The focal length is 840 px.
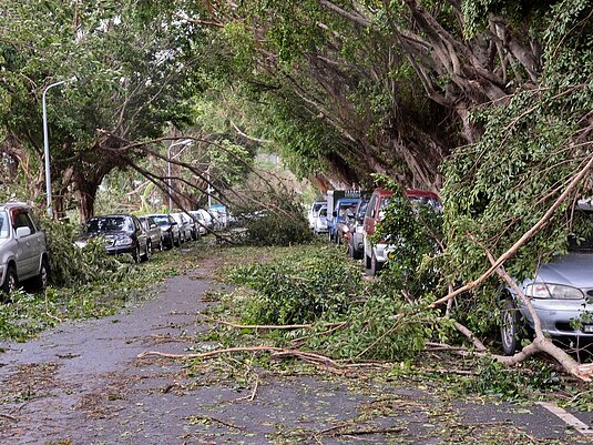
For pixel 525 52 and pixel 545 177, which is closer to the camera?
pixel 545 177

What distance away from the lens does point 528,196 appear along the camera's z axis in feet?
32.1

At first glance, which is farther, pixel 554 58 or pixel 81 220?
pixel 81 220

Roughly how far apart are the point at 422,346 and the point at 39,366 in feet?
13.9

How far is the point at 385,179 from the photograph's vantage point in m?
12.1

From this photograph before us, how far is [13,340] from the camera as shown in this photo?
37.6 ft

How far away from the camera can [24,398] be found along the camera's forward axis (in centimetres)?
775

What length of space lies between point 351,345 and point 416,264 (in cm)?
320

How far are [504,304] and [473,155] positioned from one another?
8.23 feet

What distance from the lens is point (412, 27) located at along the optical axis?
18486 mm

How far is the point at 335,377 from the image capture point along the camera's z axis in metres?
8.46

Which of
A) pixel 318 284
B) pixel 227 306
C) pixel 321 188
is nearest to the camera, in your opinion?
pixel 318 284

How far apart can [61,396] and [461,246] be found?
4.91m

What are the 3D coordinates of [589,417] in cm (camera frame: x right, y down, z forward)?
(238, 159, 686)

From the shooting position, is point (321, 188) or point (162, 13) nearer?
point (162, 13)

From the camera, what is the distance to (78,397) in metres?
7.77

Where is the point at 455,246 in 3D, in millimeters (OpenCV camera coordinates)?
(1912, 294, 10173)

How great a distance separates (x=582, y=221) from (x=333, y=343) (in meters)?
3.21

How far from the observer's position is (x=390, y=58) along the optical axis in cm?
2286

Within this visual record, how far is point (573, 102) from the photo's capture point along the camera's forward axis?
35.2 feet

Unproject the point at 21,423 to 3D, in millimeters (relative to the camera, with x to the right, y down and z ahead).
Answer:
(-2244, 1638, 6881)

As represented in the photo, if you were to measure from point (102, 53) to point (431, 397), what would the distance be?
1675 cm

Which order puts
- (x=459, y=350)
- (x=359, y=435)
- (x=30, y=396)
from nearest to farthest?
(x=359, y=435) < (x=30, y=396) < (x=459, y=350)
